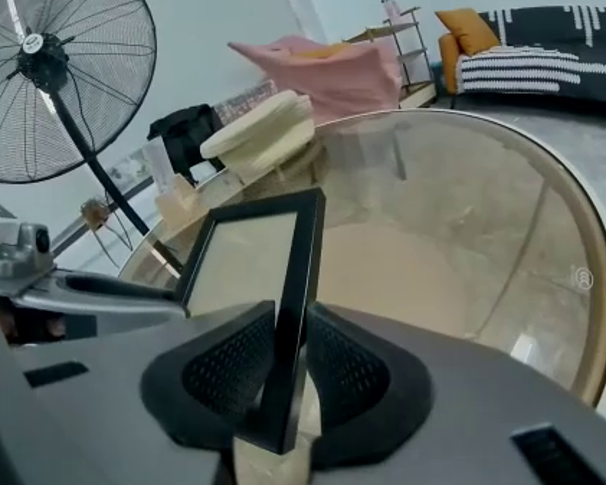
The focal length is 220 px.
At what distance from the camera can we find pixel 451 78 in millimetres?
1043

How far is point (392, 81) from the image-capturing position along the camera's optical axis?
716mm

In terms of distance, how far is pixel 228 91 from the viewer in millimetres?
1153

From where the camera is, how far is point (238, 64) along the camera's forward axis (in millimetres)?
1092

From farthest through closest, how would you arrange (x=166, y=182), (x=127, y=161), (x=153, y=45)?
(x=127, y=161), (x=153, y=45), (x=166, y=182)

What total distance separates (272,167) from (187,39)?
1345mm

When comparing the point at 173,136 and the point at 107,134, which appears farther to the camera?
the point at 173,136

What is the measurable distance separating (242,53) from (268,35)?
2.058ft

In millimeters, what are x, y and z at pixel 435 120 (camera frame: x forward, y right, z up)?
(292, 222, 192)

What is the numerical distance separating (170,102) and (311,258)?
1458 millimetres

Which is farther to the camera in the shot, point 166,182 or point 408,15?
point 408,15

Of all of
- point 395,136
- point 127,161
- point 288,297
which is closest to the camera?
point 288,297

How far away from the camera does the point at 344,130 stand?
0.430 metres

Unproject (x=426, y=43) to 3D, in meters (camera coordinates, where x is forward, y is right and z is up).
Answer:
(1.336, 1.177, 1.741)

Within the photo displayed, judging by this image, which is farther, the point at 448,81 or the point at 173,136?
the point at 448,81

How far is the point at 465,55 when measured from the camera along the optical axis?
2.914ft

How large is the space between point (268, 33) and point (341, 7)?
0.605m

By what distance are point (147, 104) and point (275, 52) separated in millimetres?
827

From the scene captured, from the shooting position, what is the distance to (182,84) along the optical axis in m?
0.988

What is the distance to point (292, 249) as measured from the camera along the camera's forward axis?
133mm

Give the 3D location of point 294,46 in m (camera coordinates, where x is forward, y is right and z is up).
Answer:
(1.020, -0.041, 1.202)

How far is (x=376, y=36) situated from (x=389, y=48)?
0.322 meters

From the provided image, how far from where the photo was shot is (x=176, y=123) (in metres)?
0.938
